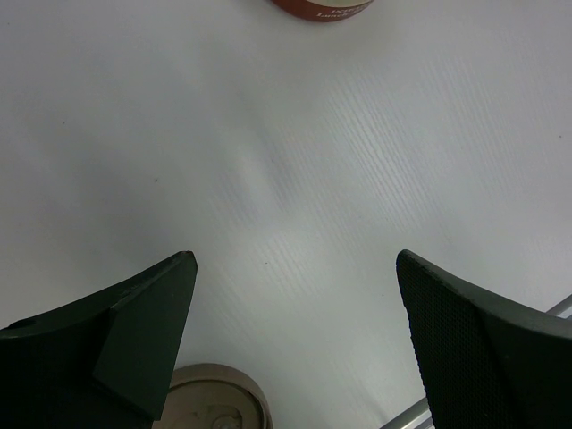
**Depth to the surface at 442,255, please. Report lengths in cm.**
31.3cm

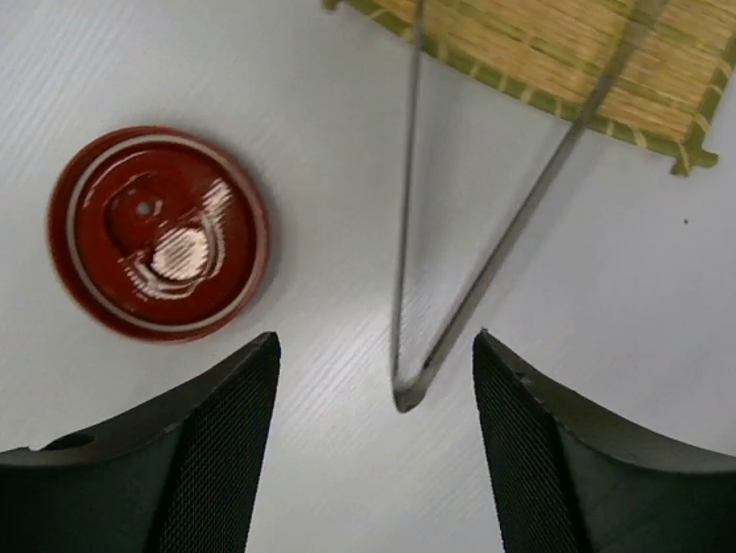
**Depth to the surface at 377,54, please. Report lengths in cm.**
27.4cm

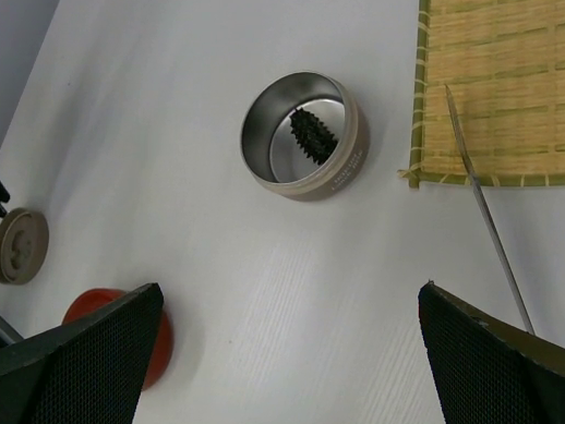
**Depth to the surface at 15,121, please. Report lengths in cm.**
75.7cm

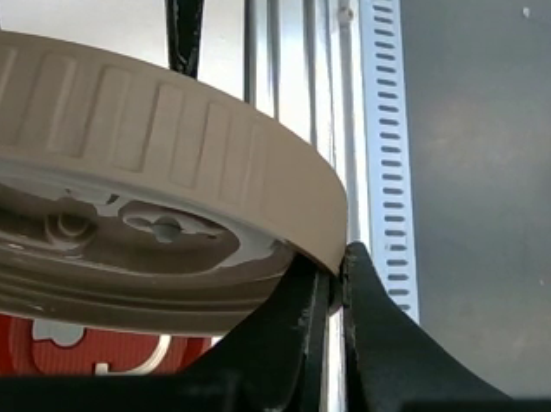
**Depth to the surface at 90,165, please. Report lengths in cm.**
9.2cm

